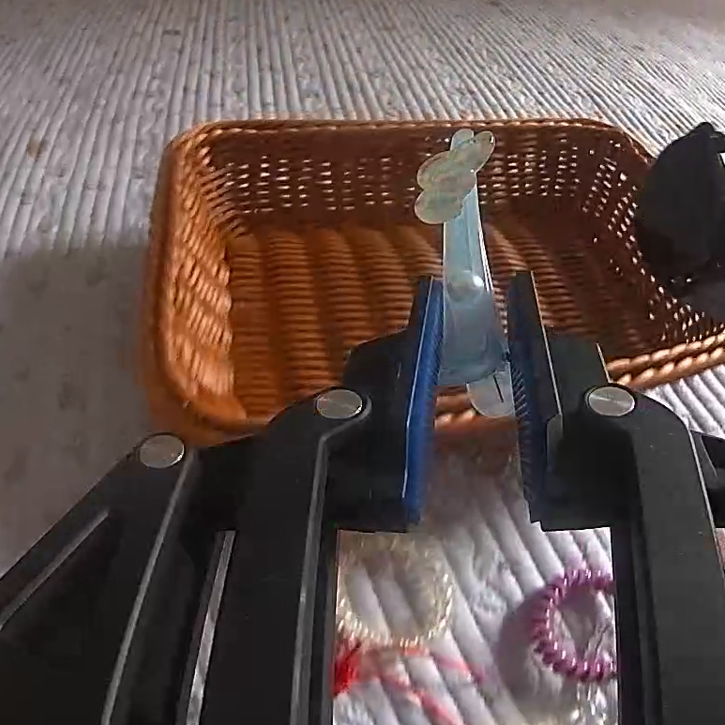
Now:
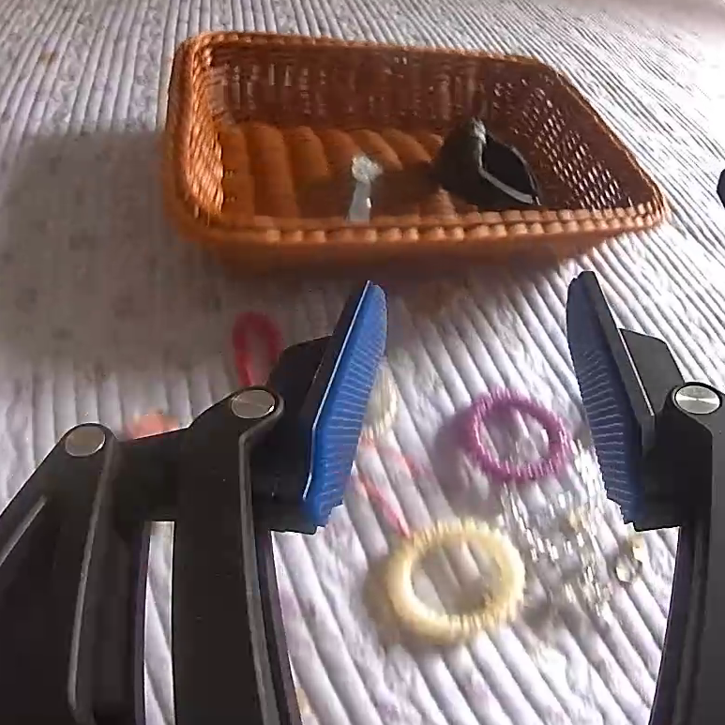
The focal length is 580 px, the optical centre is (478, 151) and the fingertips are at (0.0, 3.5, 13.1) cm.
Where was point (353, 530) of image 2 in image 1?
out of view
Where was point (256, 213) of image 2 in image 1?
[267, 361]
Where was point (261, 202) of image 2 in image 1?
[276, 340]
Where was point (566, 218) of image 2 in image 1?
[659, 359]
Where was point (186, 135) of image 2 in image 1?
[170, 281]
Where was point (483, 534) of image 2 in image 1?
out of view
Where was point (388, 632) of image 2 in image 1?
out of view
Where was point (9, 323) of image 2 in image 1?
out of view
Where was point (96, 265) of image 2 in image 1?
[86, 430]
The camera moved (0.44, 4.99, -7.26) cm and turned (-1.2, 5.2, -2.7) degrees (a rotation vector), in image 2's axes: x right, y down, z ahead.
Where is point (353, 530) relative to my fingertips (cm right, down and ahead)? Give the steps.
In image 1: out of view, so can't triangulate
Estimated depth ~ 19.4 cm
Right of the camera ~ -5.1 cm
Down from the camera ~ 15.4 cm
From the fingertips = (right, down, depth) - fingertips = (-5.1, 15.4, 19.4) - (0.0, 3.5, 13.1) = (-5.1, 11.9, 6.3) cm
Is that point where the fingertips would close? no
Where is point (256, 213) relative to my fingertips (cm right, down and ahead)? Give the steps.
In image 1: (267, 361)
Lens distortion: too large to triangulate
Estimated depth ~ 30.4 cm
Right of the camera ~ -12.4 cm
Down from the camera ~ 3.5 cm
From the fingertips = (right, down, depth) - fingertips = (-12.4, 3.5, 30.4) - (0.0, 3.5, 13.1) = (-12.4, 0.0, 17.3) cm
Is that point where the fingertips would close? no
